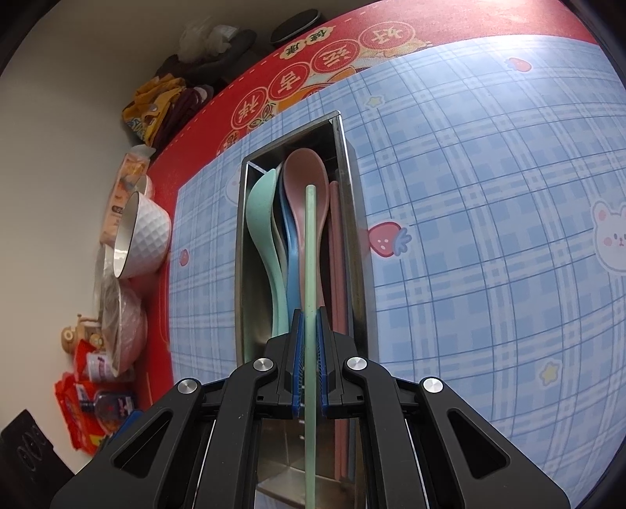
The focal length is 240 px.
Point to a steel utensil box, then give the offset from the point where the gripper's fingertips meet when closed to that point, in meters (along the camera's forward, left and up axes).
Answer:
[240,243], offset (0.044, 0.051, 0.049)

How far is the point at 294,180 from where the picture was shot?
173 millimetres

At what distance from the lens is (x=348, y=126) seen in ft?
0.616

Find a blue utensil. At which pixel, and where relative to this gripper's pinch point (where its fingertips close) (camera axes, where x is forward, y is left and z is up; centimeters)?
(290, 250), offset (3.6, 1.3, 4.3)

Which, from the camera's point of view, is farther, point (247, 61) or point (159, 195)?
point (247, 61)

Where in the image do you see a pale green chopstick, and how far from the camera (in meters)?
[309, 250], 0.136 meters

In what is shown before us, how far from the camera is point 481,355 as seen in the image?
0.106 m

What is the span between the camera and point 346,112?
19.1cm

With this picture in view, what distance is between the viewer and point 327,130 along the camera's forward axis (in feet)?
0.513

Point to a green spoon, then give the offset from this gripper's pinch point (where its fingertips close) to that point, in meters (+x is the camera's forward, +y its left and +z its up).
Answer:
(261, 219), offset (0.032, 0.033, 0.064)

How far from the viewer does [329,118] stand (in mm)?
148

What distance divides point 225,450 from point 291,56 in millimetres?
420

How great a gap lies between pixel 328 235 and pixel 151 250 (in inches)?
11.30

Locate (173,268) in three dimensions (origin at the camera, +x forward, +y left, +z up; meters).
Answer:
(0.318, 0.200, -0.013)

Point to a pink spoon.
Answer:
(305, 180)

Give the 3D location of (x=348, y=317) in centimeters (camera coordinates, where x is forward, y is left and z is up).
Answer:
(15.1, -2.6, -3.7)

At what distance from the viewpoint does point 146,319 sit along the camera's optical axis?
1.176 ft

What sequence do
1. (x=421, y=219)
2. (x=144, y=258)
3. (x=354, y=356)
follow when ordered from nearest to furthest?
(x=354, y=356)
(x=421, y=219)
(x=144, y=258)

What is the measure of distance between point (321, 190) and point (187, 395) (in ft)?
0.484

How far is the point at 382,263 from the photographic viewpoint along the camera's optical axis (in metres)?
0.153

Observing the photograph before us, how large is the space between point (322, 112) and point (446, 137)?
0.125 m

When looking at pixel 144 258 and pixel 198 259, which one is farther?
pixel 144 258
